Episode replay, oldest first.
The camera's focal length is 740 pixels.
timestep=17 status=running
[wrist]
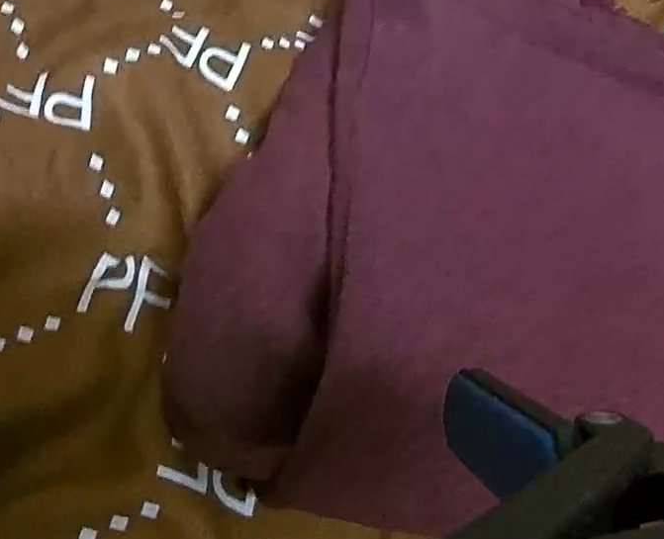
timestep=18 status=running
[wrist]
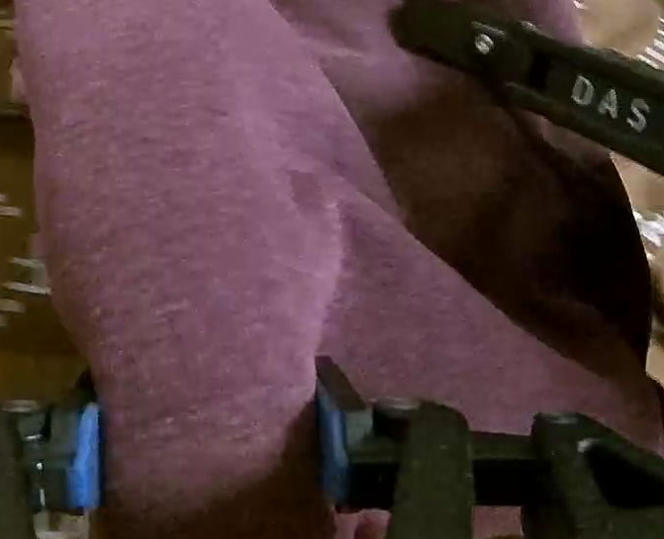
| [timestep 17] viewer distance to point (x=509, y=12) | 31.5 centimeters. |
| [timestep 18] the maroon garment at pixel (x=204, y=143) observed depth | 13.9 centimeters. |
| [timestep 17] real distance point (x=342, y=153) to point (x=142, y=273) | 7.5 centimeters. |
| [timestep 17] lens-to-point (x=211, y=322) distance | 20.3 centimeters. |
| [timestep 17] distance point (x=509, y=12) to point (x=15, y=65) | 21.5 centimeters. |
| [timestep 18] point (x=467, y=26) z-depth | 20.0 centimeters. |
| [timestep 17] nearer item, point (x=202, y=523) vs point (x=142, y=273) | Point (x=202, y=523). |
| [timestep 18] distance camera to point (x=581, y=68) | 17.5 centimeters. |
